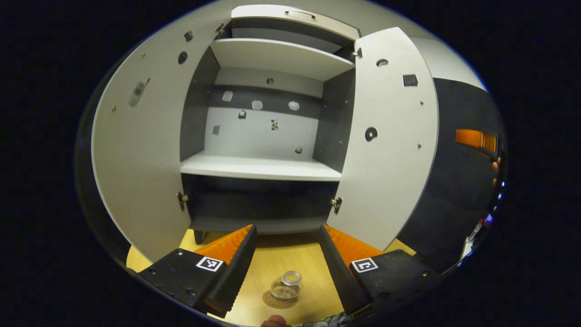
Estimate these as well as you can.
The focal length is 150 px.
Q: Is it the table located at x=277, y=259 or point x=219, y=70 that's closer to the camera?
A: table located at x=277, y=259
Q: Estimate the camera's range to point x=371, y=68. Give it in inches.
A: 10.5
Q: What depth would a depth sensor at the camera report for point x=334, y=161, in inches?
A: 18.0
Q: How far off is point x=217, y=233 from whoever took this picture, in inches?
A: 16.6
